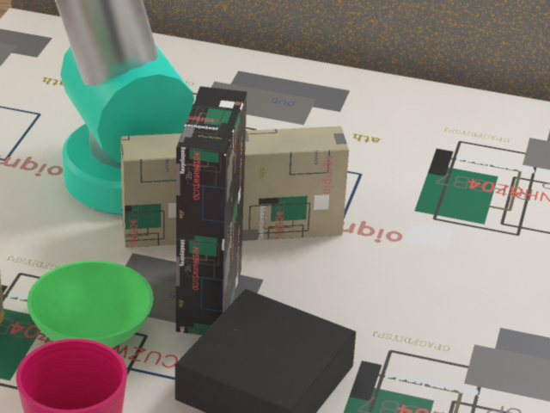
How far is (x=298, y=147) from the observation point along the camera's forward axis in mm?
1318

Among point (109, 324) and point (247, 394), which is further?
point (109, 324)

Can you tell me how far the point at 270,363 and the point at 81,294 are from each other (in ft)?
0.614

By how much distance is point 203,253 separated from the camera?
1.209m

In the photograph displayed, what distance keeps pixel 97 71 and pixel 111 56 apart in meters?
0.021

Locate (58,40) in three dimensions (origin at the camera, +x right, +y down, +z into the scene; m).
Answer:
(-0.221, -0.170, 1.623)

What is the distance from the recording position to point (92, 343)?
110.3 centimetres

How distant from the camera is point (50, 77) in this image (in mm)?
1563

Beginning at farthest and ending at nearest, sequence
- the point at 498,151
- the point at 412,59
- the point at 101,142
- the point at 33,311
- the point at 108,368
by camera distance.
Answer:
the point at 412,59 > the point at 498,151 > the point at 101,142 > the point at 33,311 > the point at 108,368

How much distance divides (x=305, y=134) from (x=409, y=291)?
0.158 m

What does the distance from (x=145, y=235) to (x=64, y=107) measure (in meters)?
0.235

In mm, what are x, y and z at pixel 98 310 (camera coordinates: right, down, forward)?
(-142, 83, 1272)

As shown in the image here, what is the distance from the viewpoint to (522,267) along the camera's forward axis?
134.5 centimetres

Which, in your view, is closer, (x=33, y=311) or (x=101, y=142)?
(x=33, y=311)

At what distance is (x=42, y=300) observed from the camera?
125.4cm

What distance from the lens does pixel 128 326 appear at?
1253 millimetres

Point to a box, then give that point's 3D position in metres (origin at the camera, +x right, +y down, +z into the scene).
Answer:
[210,207], at (-0.048, 0.001, 1.182)

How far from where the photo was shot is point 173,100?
4.391 ft
